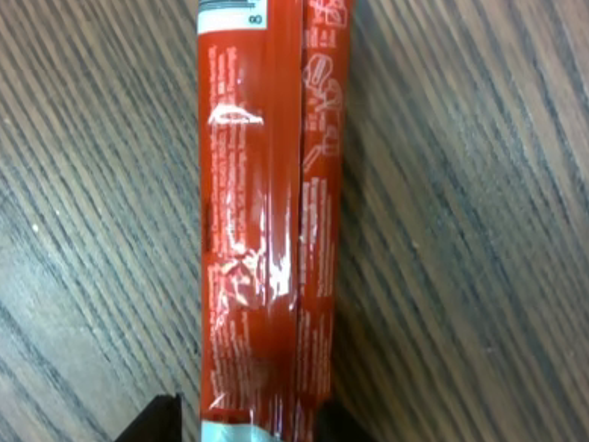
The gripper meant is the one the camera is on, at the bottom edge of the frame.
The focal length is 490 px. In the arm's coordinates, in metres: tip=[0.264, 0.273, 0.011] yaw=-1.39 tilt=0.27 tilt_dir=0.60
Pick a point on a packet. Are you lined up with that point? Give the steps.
Packet: at (274, 15)
Where the gripper would land: (251, 418)
Gap right in the picture ≈ 0.003 m
Gap up in the picture ≈ 0.076 m
Picture right, in the arm's axes = (cos(yaw), sin(yaw)) = (cos(-1.39), sin(-1.39)) = (0.180, -0.984)
Picture up, in the arm's axes = (-sin(yaw), cos(yaw)) = (0.984, 0.180)
Move = gap right × picture right + gap up × picture up = 0.003 × (0.180, -0.984) + 0.076 × (0.984, 0.180) = (0.075, 0.011) m
New position = tip + move = (0.264, 0.273) + (0.075, 0.011) = (0.339, 0.284) m
Distance to move = √(0.075² + 0.011²) = 0.076 m
Lined up (within 0.02 m)? 0.076 ≥ 0.02, so no
